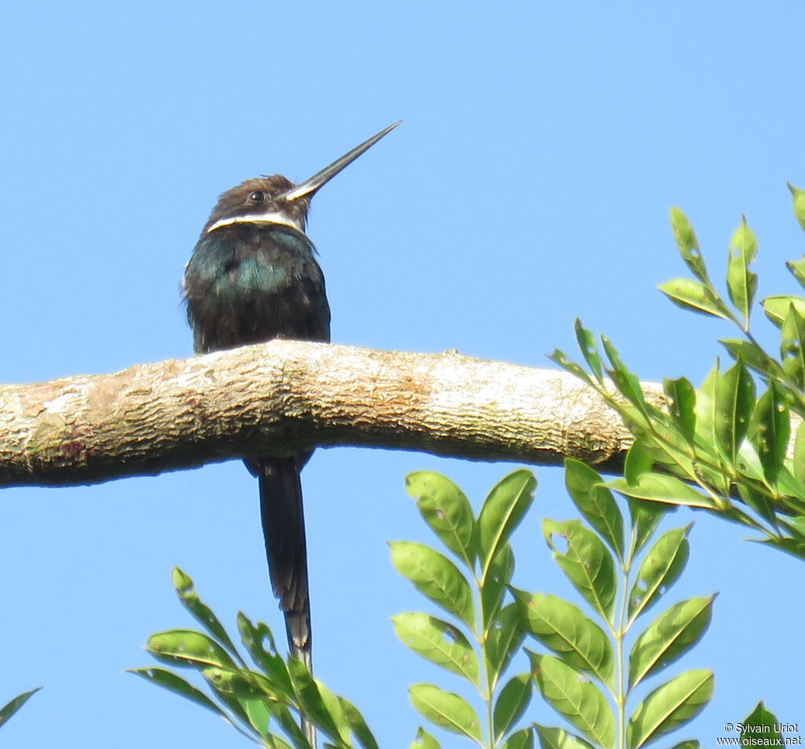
<question>What's the depth to the green leaf at (180, 688) in mm? Roughly is fine.</question>
<answer>663 mm.</answer>
<question>Estimate how far from the lens the leaf with holes at (741, 270) is. Use mm. Roughly is fine.</question>
<answer>674 mm.</answer>
